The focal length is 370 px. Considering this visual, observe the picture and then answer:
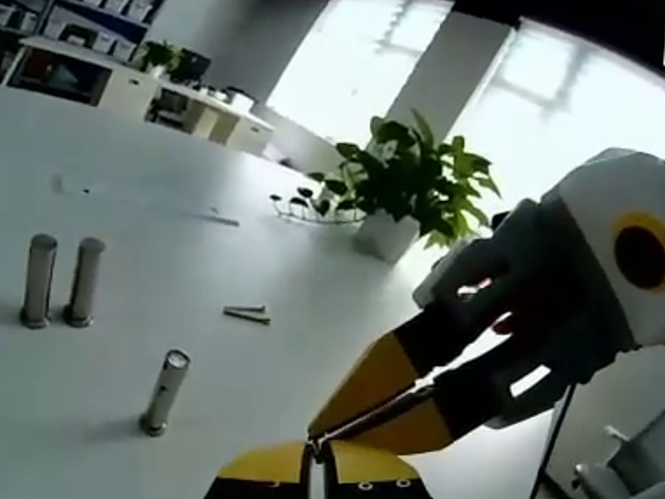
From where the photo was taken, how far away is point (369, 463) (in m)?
0.093

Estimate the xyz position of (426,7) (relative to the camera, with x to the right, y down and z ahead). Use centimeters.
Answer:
(102.3, -255.6, 320.5)

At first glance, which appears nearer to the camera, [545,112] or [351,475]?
[351,475]

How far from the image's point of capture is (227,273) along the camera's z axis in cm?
42.5

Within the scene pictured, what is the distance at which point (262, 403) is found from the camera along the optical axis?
0.873 feet

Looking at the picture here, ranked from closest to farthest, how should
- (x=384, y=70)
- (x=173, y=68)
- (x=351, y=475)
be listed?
(x=351, y=475) < (x=173, y=68) < (x=384, y=70)

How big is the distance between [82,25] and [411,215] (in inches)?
201.57

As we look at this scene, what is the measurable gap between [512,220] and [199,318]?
0.274m

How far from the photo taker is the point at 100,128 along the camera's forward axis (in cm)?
66.2

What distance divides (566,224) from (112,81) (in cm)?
302.3

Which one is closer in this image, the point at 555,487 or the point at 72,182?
the point at 72,182

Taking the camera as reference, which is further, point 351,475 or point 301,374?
point 301,374

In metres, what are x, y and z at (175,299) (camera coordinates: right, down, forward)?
(-0.146, 0.045, 0.321)

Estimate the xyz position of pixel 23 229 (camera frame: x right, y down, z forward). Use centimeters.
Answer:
(-29.4, -2.7, 26.3)

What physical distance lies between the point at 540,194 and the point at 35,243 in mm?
2676

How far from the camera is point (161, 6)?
12.994ft

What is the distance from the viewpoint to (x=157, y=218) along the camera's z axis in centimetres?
44.5

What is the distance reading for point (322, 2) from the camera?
4197 mm

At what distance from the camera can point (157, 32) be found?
4173 millimetres

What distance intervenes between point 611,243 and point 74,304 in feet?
1.004

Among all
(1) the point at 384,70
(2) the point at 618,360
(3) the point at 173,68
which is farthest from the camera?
(1) the point at 384,70

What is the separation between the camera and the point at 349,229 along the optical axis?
101.2 centimetres

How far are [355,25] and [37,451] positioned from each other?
181.76 inches
